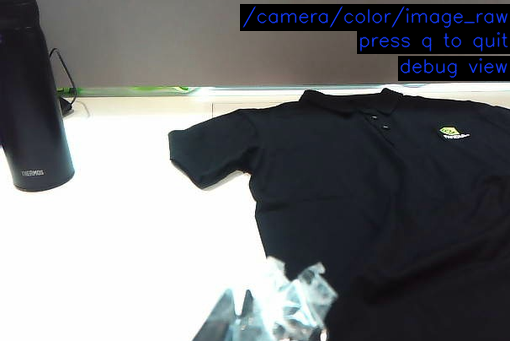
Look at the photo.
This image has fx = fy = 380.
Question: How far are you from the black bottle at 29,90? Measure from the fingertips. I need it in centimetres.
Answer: 40.8 cm

